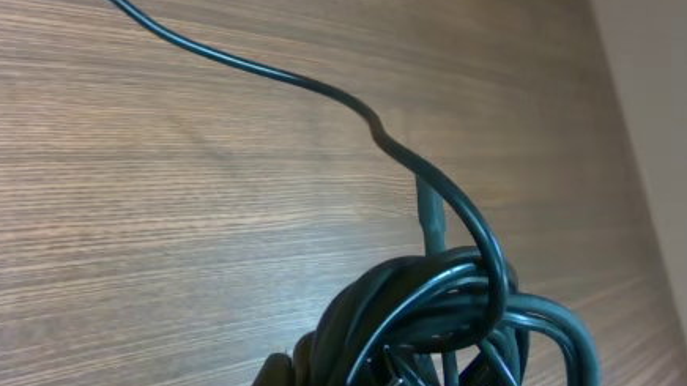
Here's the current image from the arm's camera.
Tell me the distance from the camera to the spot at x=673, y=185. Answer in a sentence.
The depth of the spot at x=673, y=185 is 73.9 centimeters.
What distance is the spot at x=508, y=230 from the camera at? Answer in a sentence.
The camera is separated from the spot at x=508, y=230 by 53.1 centimeters.
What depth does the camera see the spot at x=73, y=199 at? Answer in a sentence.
As far as I can tell, the spot at x=73, y=199 is 28.1 centimeters from the camera.
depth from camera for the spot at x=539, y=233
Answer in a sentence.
The spot at x=539, y=233 sits 56.7 centimeters from the camera.
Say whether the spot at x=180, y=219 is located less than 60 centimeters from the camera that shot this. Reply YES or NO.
YES
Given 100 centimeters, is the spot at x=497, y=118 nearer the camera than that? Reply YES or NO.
YES
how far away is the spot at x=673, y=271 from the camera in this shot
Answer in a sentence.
Seen from the camera, the spot at x=673, y=271 lies at a depth of 74.4 centimeters.
